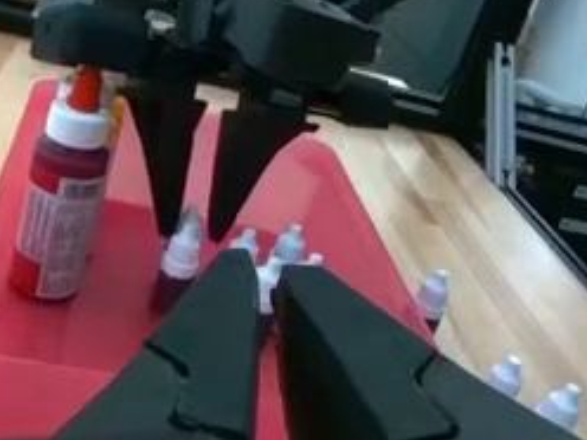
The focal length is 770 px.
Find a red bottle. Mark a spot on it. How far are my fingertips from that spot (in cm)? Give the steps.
Where the fingertips would meet: at (276, 287), depth ≈ 11.0 cm
Red bottle: at (69, 159), depth ≈ 34.9 cm
Ahead = object depth - fingertip depth = 34.9 - 11.0 = 23.9 cm
Right of the fingertips ≈ -7.2 cm
Down from the fingertips ≈ -1.6 cm
Total distance = √(ahead² + right² + down²) = √(23.9² + (-7.2)² + (-1.6)²) = 25.0 cm
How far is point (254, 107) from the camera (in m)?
0.366
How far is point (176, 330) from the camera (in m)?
0.076
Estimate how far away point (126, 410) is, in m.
0.062
